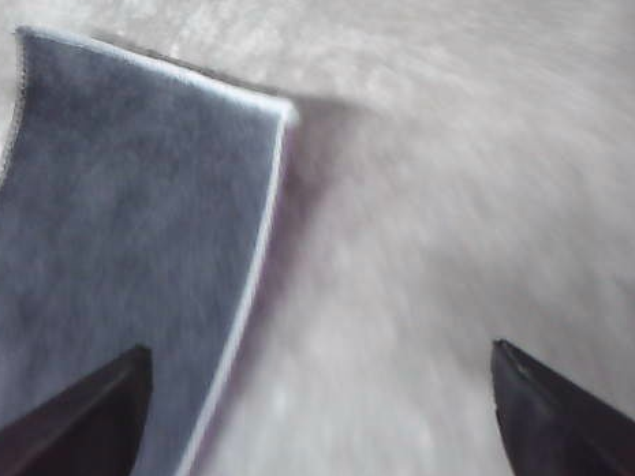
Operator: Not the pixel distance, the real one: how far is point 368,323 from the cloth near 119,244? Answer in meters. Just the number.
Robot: 0.136
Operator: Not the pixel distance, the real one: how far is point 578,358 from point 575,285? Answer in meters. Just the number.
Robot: 0.019
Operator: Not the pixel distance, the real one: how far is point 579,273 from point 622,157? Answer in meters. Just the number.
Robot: 0.034
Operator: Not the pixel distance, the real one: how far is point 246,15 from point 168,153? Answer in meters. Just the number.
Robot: 0.072
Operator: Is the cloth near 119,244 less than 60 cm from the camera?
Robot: Yes
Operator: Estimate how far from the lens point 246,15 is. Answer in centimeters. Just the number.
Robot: 27.9
